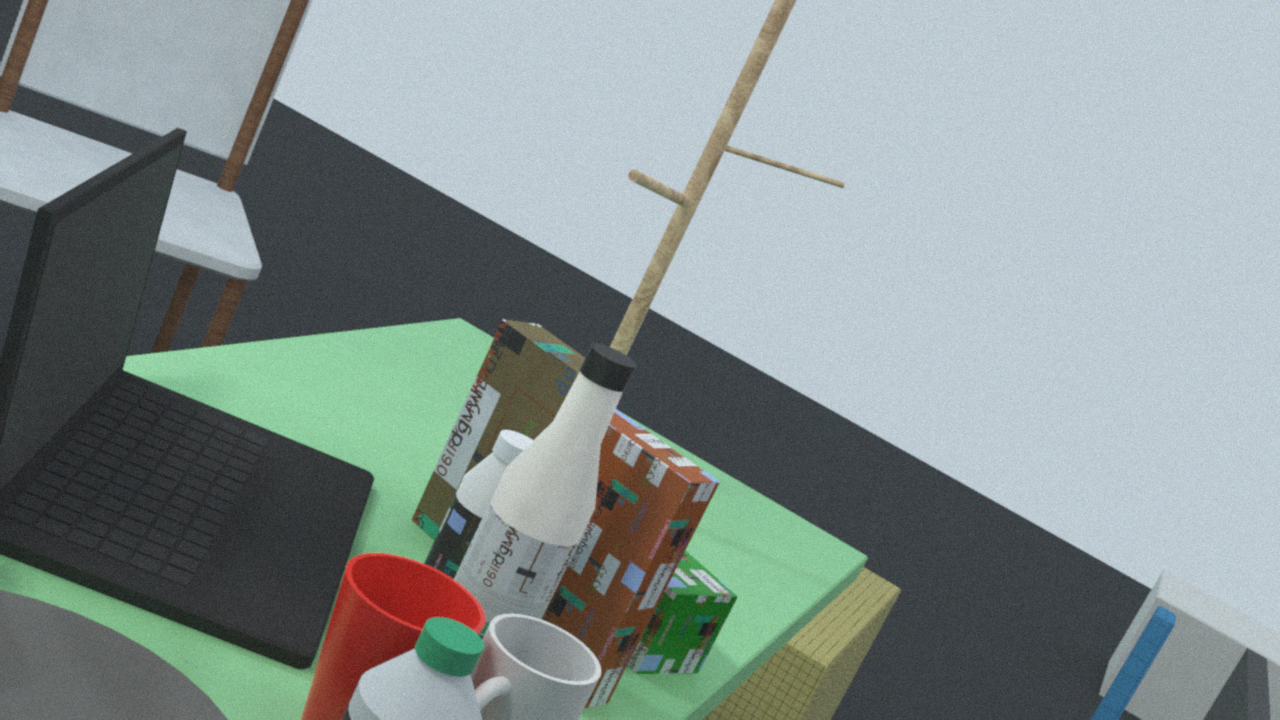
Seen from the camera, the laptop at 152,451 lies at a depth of 1.069 m.
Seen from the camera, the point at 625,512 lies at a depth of 1.010 m.
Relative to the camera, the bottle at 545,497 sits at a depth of 0.941 m.
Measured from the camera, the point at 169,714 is 0.795 m away.
